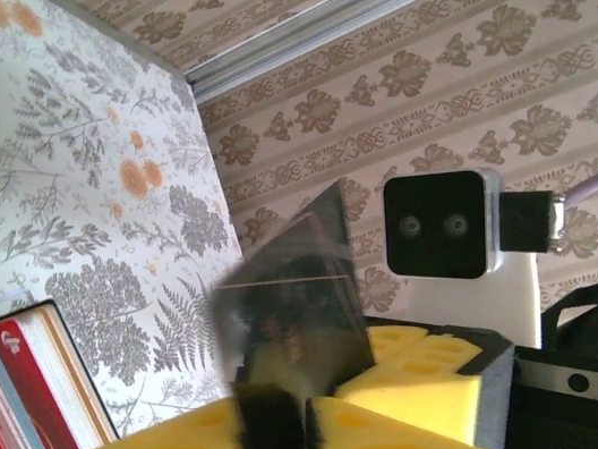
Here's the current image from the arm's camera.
Lining my fingers up with the strap at (595, 294) takes a sideways move of 15 cm right.
Along where the gripper points, the separation between its tips and the strap at (595, 294) is 11 cm.
